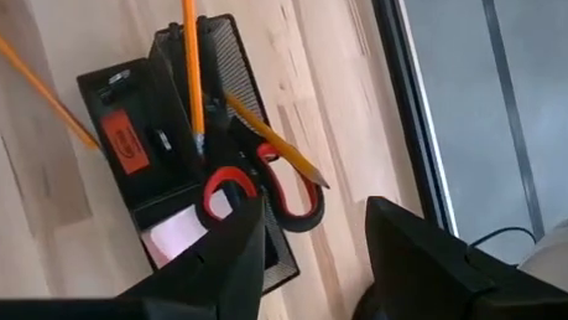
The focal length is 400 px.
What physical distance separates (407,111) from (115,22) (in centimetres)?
30.1

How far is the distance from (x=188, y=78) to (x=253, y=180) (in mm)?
79

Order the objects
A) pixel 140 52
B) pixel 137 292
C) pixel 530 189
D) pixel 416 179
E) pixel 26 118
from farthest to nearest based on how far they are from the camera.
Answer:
pixel 530 189, pixel 416 179, pixel 140 52, pixel 26 118, pixel 137 292

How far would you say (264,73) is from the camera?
37.7 cm

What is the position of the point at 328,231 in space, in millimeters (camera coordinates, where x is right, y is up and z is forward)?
(45, -71, 409)

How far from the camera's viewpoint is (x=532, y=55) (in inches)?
68.08

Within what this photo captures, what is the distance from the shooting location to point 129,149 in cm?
31.8

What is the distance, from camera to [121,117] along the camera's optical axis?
31.6 cm

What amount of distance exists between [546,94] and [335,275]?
1813mm

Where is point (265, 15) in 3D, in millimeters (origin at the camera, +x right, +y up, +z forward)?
(-18, 137, 376)

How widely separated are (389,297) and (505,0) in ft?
6.359

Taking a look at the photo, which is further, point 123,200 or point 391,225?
point 123,200

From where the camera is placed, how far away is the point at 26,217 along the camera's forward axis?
297 millimetres

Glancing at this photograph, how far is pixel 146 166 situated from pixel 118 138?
3.2 cm

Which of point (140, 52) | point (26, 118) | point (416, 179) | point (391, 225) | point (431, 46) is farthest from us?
point (431, 46)

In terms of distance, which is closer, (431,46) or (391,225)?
(391,225)

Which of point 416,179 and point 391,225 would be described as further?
point 416,179

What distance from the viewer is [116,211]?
32.4cm

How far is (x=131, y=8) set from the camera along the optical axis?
324 mm

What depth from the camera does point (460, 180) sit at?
5.131ft

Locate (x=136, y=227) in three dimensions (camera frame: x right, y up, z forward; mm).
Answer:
(-119, -54, 324)

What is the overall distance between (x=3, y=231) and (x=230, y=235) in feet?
0.944

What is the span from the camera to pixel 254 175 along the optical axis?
24.6 cm
